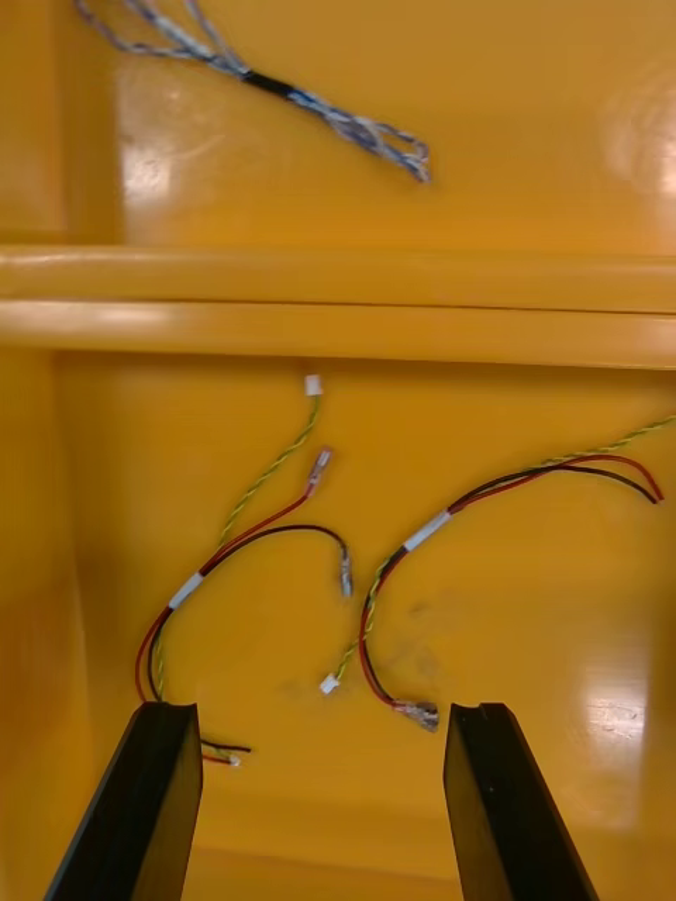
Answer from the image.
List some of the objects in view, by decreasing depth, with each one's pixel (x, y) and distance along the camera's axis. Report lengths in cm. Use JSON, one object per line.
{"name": "red black wire harness", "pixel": [217, 752], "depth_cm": 27.9}
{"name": "red black wire harness", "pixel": [426, 714], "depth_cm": 25.8}
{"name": "yellow plastic bin", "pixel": [183, 245], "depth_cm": 22.2}
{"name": "blue white twisted cable", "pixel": [385, 141], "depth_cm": 20.2}

